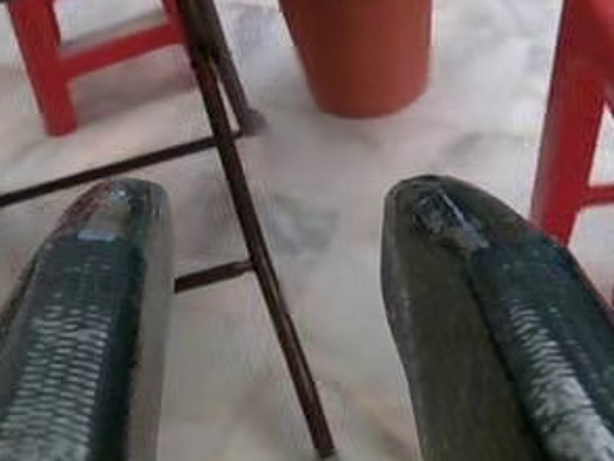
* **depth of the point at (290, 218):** 119 centimeters
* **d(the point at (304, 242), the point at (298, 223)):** 4 centimeters
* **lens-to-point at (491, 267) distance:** 8 centimeters
